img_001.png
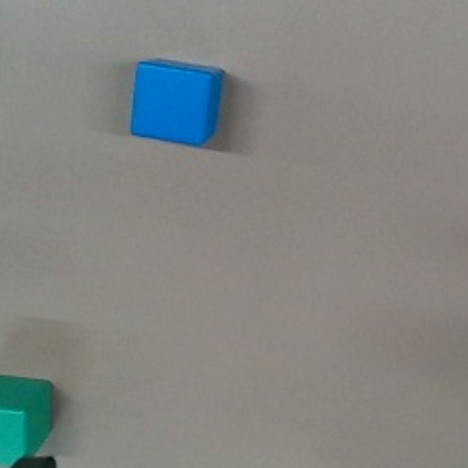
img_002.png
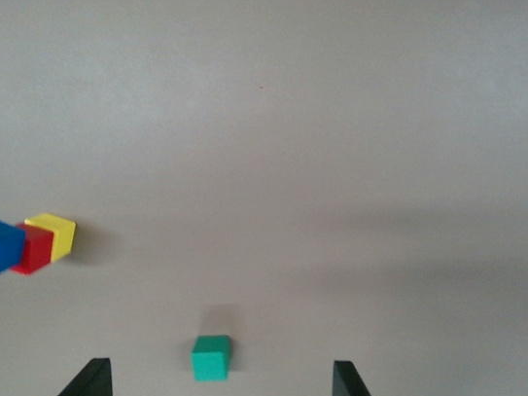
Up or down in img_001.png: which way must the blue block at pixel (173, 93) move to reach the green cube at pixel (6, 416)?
down

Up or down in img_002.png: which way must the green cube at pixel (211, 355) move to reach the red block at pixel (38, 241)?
up

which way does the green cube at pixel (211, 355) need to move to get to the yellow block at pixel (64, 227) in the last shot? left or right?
left

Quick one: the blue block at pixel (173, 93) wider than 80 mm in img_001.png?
No.

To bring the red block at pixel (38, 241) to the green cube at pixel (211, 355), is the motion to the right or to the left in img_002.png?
right

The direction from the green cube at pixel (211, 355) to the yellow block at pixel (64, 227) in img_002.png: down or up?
up

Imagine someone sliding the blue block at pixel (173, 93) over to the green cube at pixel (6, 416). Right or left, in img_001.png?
left

